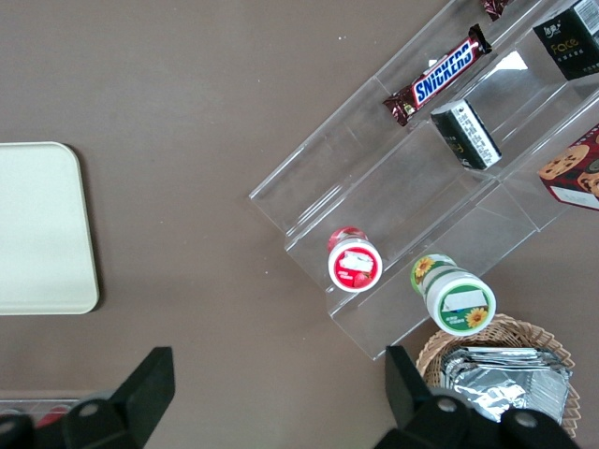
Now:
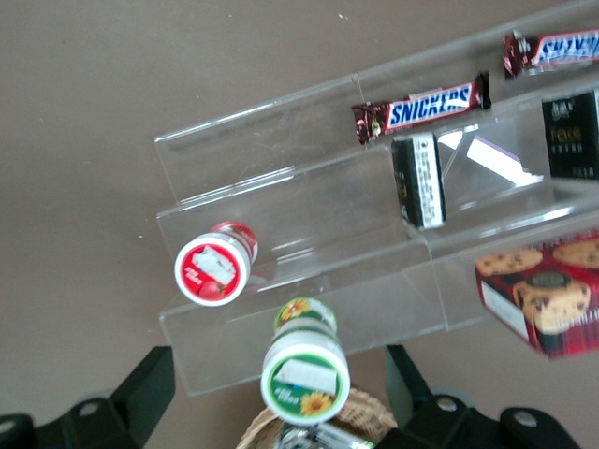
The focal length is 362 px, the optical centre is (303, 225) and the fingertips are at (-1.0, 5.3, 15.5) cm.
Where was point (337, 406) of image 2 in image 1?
[491, 314]
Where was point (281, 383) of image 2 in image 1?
[448, 313]
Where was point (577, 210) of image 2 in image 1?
out of view
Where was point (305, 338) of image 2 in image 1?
[449, 278]
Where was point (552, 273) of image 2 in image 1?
out of view
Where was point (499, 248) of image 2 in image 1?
[551, 155]
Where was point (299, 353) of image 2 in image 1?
[451, 288]
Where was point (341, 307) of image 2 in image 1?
[452, 251]
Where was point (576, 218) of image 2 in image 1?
out of view
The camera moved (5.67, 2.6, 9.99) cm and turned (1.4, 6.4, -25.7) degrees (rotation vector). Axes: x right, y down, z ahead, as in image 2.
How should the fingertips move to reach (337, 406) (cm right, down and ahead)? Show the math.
In image 1: (491, 314)
Lens distortion: small
With the camera's turn undone = (491, 314) rotated by (-1.4, -6.4, 25.7) degrees = (389, 381)
Parallax in x = 389 - 337 = 52 px
Pixels from centre = 389 - 303 = 86 px
Depth = (focal length × move right - pixels from centre × move ahead) / parallax = (362 × 5.67 - 86 × 9.99) / 52 = (2052.54 - 859.14) / 52 = 1193.4 / 52 = 23.0 cm
Right of the camera ≈ 2.1 cm
Down from the camera ≈ 11.7 cm
Offset = (right, down, depth) - fingertips = (2.1, 11.7, 23.0) - (-1.0, 5.3, 15.5) = (3.1, 6.4, 7.5) cm
If I closed now, would that point be between the fingertips? no
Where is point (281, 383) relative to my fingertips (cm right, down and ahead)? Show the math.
In image 1: (448, 313)
Lens distortion: small
With the camera's turn undone = (448, 313) rotated by (-1.4, -6.4, 25.7) degrees = (353, 364)
Parallax in x = 353 - 281 = 72 px
Pixels from centre = 353 - 303 = 50 px
Depth = (focal length × move right - pixels from centre × move ahead) / parallax = (362 × 5.67 - 50 × 9.99) / 72 = (2052.54 - 499.5) / 72 = 1553.04 / 72 = 21.6 cm
Right of the camera = (x - centre x) × depth / focal length = (281 - 303) × 21.6 / 362 = -1.3 cm
Down from the camera = (y - centre y) × depth / focal length = (383 - 225) × 21.6 / 362 = 9.4 cm
Offset = (right, down, depth) - fingertips = (-1.3, 9.4, 21.6) - (-1.0, 5.3, 15.5) = (-0.3, 4.1, 6.1) cm
If I closed now, would that point be between the fingertips? no
